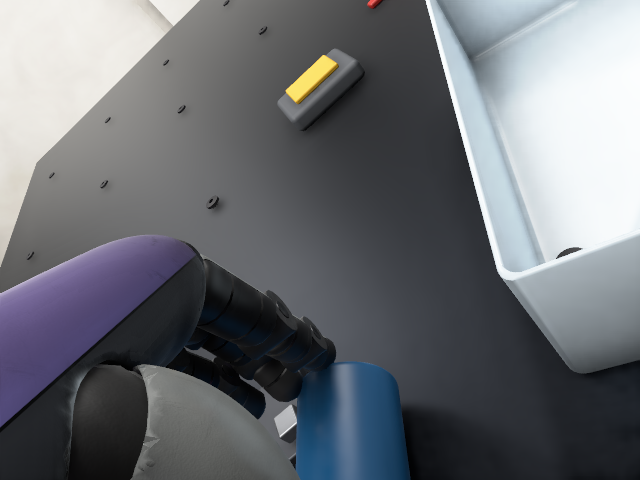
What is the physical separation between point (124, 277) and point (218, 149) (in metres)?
0.742

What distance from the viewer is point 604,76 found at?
16.90 inches

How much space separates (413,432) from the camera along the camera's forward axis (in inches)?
13.85

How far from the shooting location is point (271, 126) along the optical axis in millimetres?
792

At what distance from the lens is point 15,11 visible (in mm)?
3054

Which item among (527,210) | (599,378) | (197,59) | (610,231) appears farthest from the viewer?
(197,59)

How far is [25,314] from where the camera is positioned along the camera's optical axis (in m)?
0.119

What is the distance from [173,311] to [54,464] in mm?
71

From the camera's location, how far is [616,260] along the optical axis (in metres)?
0.230

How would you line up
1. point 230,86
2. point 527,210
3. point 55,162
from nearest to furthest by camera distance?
1. point 527,210
2. point 230,86
3. point 55,162

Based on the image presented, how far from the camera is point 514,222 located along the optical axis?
13.41 inches

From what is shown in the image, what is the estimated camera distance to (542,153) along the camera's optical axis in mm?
421

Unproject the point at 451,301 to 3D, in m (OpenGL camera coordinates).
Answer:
(0.100, -0.047, -0.396)

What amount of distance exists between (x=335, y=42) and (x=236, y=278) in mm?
677

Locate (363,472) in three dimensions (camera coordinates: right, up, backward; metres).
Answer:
(0.024, -0.129, -0.288)

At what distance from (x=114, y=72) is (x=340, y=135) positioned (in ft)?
10.507

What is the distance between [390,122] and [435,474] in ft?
1.277

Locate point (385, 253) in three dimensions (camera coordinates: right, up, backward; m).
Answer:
(0.059, -0.012, -0.472)

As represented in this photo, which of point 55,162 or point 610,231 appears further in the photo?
point 55,162

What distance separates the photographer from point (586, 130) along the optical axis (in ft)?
1.337

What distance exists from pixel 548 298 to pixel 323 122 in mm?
493

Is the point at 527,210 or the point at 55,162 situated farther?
the point at 55,162

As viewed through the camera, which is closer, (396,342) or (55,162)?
(396,342)
